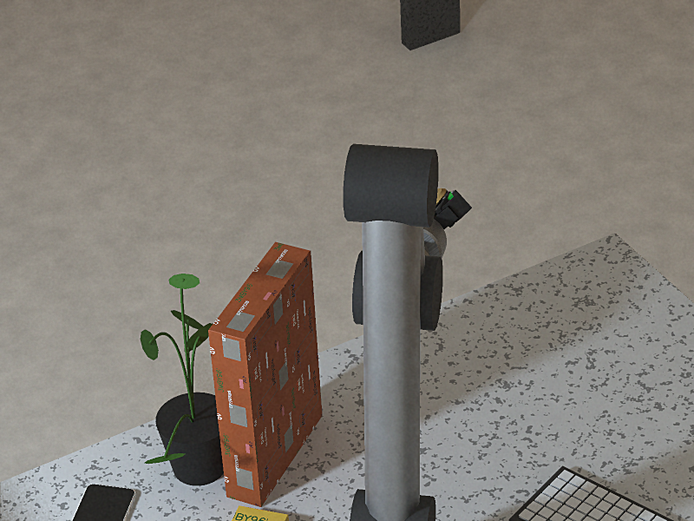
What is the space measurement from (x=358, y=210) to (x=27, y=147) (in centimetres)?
255.3

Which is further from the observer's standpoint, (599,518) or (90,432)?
(90,432)

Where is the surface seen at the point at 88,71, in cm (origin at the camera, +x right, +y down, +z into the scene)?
(-61.8, -45.0, 526.7)

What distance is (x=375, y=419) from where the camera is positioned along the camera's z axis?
275.1 cm

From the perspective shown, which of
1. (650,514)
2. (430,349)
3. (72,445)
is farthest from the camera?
(72,445)

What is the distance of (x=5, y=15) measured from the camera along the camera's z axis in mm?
5483

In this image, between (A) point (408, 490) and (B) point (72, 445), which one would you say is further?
(B) point (72, 445)

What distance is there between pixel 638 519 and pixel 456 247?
5.636 feet

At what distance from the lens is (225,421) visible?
3007mm

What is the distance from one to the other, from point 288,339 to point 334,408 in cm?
24.0

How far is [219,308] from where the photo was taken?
4552 millimetres

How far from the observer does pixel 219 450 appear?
10.133 ft

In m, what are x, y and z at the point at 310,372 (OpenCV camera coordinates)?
(-0.051, 0.160, 3.143)

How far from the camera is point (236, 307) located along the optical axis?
2944mm

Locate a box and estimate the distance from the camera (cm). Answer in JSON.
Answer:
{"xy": [266, 372], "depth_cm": 298.8}

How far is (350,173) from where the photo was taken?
258.6 cm

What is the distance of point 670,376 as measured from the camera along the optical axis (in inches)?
128.35

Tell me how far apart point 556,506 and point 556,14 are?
252.7cm
